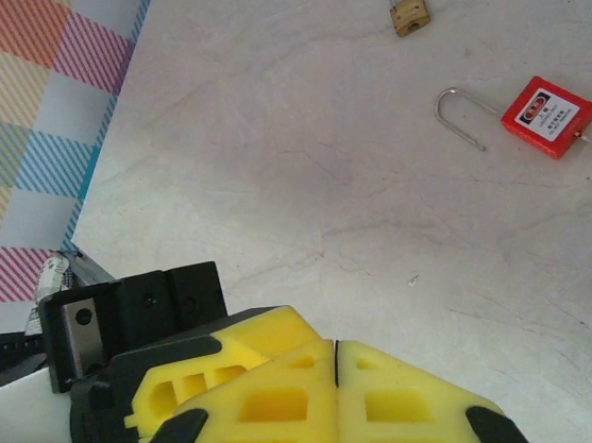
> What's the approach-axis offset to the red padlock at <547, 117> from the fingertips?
Approximately 20.7 centimetres.
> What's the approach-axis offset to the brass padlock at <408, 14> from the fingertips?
Approximately 32.3 centimetres.
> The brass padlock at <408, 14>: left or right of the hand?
Right.
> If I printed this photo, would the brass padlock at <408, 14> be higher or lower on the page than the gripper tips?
Higher.
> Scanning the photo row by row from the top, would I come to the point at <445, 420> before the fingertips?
No.
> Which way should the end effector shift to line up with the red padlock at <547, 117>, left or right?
Right.
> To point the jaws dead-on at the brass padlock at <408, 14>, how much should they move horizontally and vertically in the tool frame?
6.5 centimetres right and 6.3 centimetres up.
